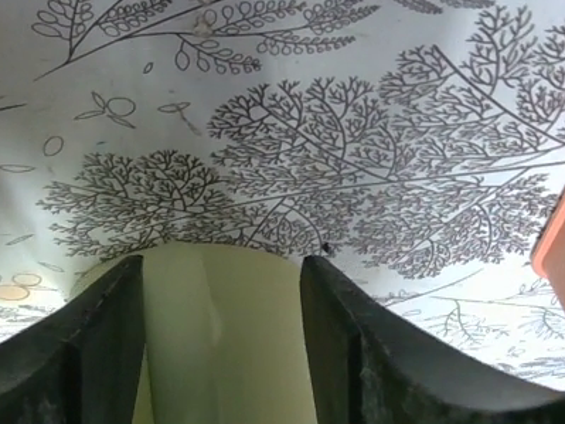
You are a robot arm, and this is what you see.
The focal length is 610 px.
Say which is more distant from the camera: the mug at <223, 411> or the surface at <473, 325>.
Answer: The surface at <473, 325>
Which one is less deep in the scene, the surface at <265, 209> or the surface at <323, 358>?
Answer: The surface at <323, 358>
The surface at <409, 342> further away than the surface at <408, 71>? Yes or no?
Answer: No
Guess how far the surface at <234, 9> is from the lens. No need to be exact. Spell it out.
Answer: One hundred six millimetres
